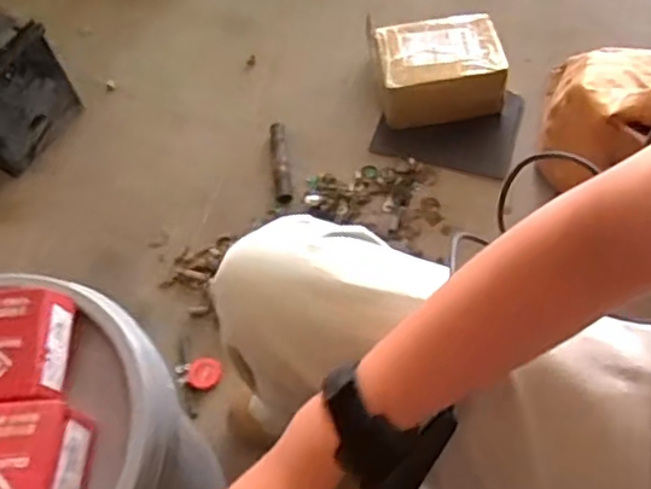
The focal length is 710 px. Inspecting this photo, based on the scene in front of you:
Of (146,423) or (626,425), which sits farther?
(146,423)

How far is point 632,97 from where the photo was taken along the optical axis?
0.86 metres

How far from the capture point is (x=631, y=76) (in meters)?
0.97

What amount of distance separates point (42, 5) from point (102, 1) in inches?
4.08

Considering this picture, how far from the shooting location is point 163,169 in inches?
46.18

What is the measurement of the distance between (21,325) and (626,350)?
44.7cm

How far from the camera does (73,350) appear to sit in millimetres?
628

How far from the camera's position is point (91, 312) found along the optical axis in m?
0.65

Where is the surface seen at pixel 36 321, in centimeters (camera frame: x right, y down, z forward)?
(-21.9, 5.5, 59.8)

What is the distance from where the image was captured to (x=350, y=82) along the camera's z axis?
1176mm

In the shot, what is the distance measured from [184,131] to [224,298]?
2.398 ft

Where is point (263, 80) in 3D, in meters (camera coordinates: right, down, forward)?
(-0.111, -0.308, 1.311)

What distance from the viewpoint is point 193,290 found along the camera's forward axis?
1.05 meters

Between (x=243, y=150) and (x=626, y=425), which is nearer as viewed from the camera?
(x=626, y=425)

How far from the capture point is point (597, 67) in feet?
3.18

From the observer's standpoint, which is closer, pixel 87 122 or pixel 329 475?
pixel 329 475

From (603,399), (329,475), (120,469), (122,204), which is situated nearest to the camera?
(329,475)

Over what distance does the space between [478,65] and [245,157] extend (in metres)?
0.40

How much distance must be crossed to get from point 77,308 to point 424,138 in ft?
2.15

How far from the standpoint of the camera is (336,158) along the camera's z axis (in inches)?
44.44

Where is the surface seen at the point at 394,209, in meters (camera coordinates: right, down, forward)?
(0.107, -0.056, 1.079)

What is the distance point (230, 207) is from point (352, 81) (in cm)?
28.8

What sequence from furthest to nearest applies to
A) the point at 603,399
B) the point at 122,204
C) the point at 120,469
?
the point at 122,204 > the point at 120,469 > the point at 603,399
